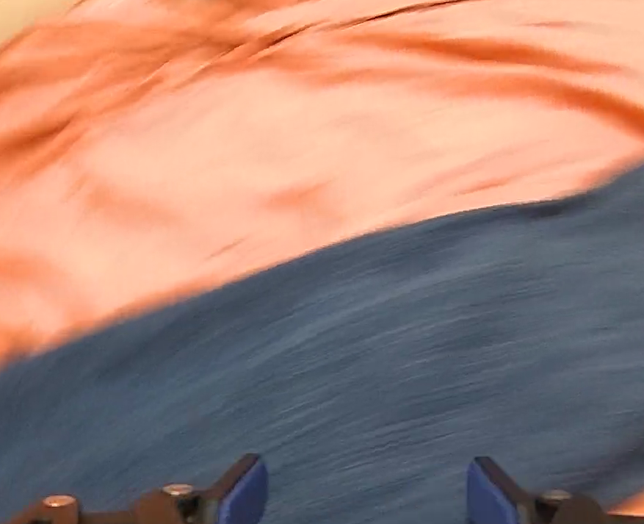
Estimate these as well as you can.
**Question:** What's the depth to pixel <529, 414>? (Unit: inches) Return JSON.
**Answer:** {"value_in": 8.4}

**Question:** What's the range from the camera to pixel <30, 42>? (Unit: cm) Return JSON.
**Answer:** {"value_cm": 87.7}

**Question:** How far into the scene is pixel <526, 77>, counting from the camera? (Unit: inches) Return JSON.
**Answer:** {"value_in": 17.2}

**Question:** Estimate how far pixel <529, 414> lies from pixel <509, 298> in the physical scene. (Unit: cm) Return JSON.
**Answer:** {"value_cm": 7.3}

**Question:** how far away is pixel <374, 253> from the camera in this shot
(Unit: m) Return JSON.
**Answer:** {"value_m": 0.324}

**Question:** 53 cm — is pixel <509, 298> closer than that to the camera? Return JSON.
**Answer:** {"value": true}

